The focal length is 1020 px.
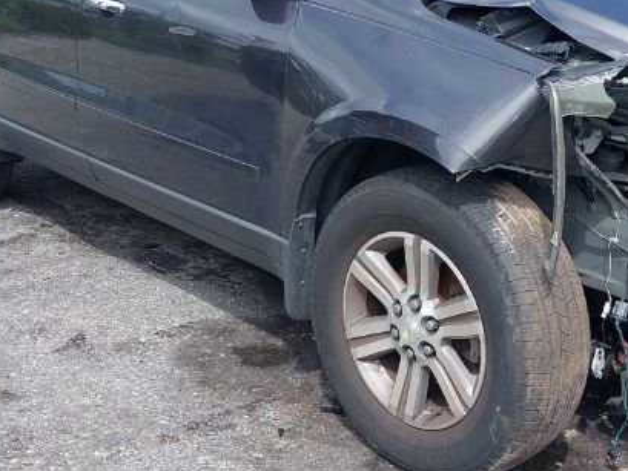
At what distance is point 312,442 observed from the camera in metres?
3.33

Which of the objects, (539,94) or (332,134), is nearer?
(539,94)

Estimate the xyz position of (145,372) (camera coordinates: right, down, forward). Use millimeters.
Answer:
(-597, 485, 3828)

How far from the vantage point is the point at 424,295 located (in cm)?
293

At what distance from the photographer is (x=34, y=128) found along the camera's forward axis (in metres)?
4.67

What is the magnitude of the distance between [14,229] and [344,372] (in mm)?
2673

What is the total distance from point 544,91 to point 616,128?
0.92 ft

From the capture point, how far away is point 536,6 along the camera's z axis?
2.73 m

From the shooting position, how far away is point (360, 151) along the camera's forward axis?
124 inches

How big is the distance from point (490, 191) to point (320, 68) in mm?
701

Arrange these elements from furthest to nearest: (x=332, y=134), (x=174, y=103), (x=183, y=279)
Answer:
1. (x=183, y=279)
2. (x=174, y=103)
3. (x=332, y=134)

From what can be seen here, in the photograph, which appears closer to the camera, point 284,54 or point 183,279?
point 284,54

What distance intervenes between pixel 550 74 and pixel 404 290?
785mm

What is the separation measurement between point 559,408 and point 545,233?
48 centimetres

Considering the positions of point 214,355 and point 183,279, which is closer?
point 214,355

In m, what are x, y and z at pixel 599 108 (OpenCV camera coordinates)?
(0.72, -0.32, 2.50)

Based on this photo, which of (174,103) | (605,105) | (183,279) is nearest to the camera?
(605,105)

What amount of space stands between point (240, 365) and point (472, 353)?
118 centimetres

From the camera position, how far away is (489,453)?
2.82 metres

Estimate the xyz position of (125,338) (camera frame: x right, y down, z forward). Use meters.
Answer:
(-0.72, 0.39, 4.10)

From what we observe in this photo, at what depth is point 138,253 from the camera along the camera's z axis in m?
5.00

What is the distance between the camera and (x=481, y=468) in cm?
287

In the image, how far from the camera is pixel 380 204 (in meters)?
2.93
